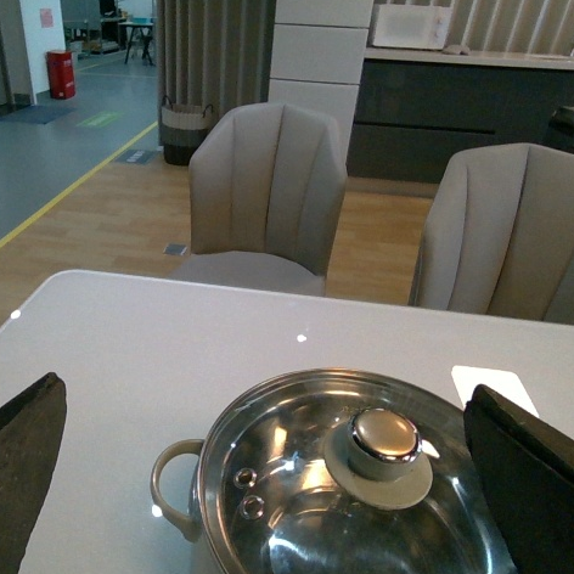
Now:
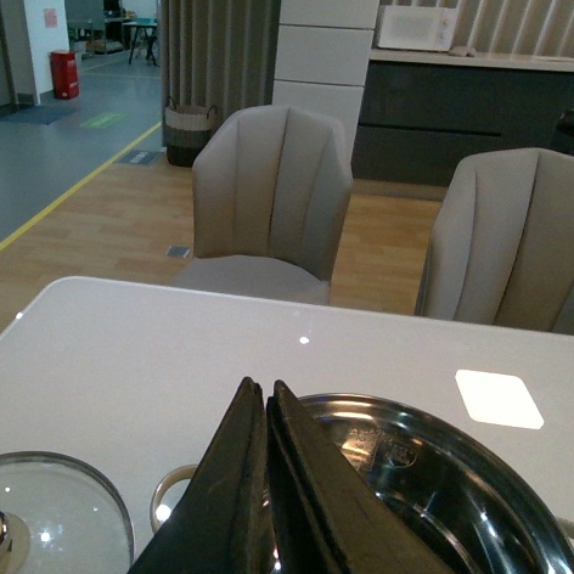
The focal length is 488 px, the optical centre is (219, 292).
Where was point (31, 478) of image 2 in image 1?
hidden
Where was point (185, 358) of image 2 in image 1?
[183, 347]
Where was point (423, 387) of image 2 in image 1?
[415, 373]
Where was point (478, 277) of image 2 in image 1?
[471, 270]
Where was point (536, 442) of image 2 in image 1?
hidden
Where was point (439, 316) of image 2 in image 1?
[432, 307]
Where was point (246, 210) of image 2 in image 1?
[242, 207]
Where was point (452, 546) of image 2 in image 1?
[439, 516]
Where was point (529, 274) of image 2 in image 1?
[521, 267]
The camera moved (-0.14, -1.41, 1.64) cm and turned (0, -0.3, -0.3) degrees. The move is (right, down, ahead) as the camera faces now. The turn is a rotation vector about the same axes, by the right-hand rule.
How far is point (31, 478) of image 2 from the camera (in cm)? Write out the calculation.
Same point in image 1: hidden, so can't triangulate
Depth ≈ 49.6 cm
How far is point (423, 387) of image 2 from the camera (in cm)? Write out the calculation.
Same point in image 1: (415, 373)
Lens distortion: small
With the camera's turn undone = (415, 373) rotated by (0, 0.3, 0.3) degrees = (418, 374)
Shift in y = 374 - 387 = -13 px
Pixels from centre = 374 - 292 = 82 px
Depth = (focal length * move down - pixels from centre * move ahead) / shift = (488 * (-1.41) - 82 * 1.64) / (-13) = (-688.08 - 134.48) / (-13) = -822.56 / (-13) = 63.3 cm
